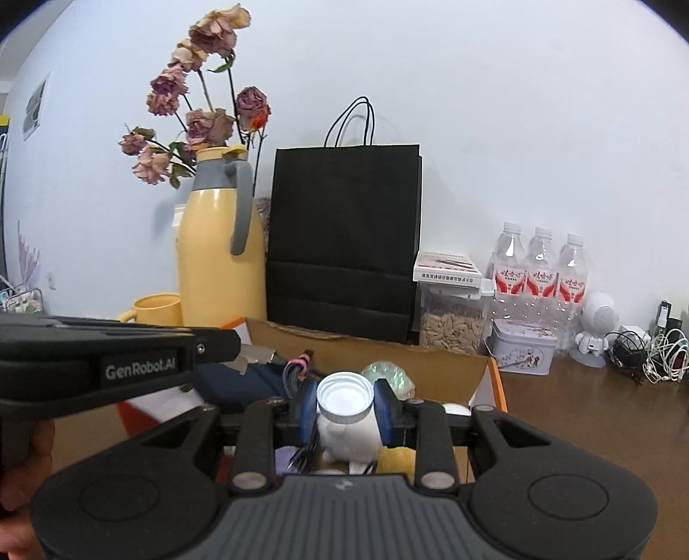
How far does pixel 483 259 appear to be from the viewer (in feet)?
1.804

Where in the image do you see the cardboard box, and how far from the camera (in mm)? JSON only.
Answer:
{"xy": [482, 366], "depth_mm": 341}

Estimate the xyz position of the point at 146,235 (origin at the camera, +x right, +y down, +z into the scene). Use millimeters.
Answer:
(-568, -214, 773)

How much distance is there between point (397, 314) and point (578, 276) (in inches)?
13.27

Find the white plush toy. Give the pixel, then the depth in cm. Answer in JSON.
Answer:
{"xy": [350, 435], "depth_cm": 24.5}

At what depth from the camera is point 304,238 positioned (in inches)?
20.68

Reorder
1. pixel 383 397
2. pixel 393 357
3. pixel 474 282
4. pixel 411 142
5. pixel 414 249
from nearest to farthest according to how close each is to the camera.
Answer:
pixel 383 397, pixel 393 357, pixel 474 282, pixel 414 249, pixel 411 142

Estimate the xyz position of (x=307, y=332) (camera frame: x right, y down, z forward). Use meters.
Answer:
(-0.048, 0.028, 0.408)

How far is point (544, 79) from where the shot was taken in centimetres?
40.2

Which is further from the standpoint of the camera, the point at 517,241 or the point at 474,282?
the point at 517,241

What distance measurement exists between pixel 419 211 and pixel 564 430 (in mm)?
371

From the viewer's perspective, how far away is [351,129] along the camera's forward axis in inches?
21.60

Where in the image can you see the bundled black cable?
(297, 371)

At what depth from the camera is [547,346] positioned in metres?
0.427

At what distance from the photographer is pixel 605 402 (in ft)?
1.130

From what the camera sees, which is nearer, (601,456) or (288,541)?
(288,541)

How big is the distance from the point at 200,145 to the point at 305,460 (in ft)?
1.535

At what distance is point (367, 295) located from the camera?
51.2cm

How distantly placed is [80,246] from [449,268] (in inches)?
50.23

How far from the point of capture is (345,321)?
1.753ft
